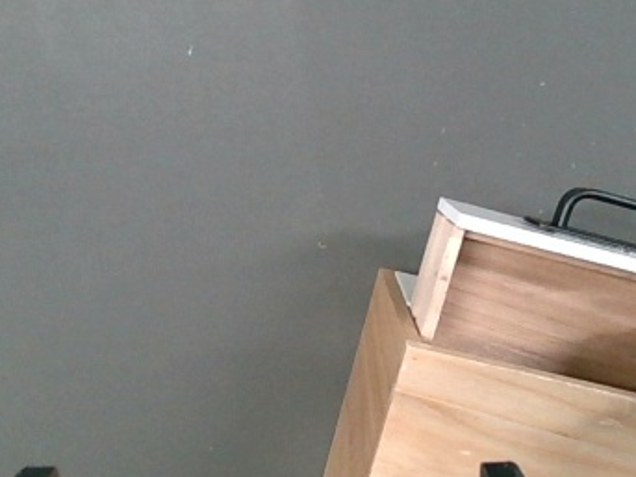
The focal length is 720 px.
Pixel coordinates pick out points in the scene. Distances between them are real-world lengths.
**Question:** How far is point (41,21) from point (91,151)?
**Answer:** Around 11.7cm.

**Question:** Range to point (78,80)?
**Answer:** It's roughly 62.5cm from the lens.

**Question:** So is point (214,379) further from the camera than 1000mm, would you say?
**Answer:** no

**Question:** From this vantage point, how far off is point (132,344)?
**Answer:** Roughly 67.4cm.

